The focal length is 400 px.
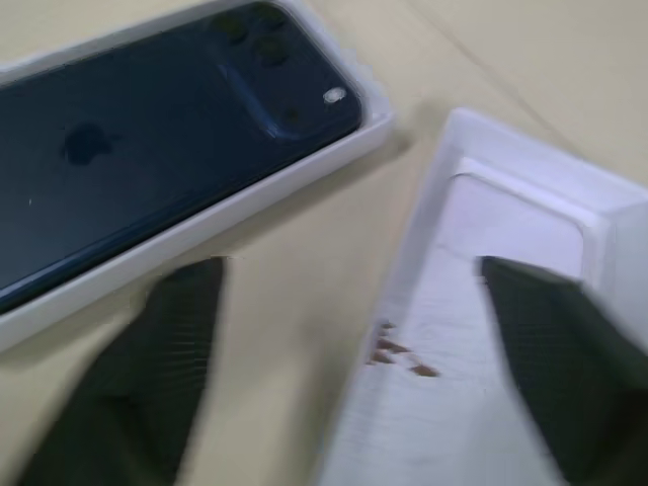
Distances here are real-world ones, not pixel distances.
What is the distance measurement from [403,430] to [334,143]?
10.8 centimetres

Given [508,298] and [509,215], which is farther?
[509,215]

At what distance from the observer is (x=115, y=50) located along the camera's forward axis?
0.153m

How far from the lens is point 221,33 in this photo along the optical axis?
0.165 m

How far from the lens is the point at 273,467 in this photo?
0.121 m

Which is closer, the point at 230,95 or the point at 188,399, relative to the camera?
the point at 188,399

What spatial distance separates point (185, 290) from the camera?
0.077 metres

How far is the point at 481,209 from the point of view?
17.4cm

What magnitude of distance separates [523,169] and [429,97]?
0.186ft

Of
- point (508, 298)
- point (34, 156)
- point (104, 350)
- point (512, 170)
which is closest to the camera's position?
point (104, 350)

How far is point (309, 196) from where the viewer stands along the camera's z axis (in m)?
0.164

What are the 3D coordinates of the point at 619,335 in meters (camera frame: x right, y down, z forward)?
(0.048, 0.015, 0.063)

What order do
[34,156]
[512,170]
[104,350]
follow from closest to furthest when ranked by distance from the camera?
1. [104,350]
2. [34,156]
3. [512,170]

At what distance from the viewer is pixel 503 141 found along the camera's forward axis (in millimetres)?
182

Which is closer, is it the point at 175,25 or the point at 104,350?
the point at 104,350

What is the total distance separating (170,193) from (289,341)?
64 mm

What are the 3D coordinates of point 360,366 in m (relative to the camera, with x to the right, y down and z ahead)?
(0.015, 0.043, 0.139)

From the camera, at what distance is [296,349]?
0.452 ft

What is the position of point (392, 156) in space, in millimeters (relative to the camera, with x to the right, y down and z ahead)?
(33, -39, 179)

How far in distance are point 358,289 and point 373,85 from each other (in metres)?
0.091

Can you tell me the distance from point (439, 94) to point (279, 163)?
0.102 m

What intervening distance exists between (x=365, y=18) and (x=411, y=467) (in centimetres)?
21.2

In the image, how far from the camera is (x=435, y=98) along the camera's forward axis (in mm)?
198
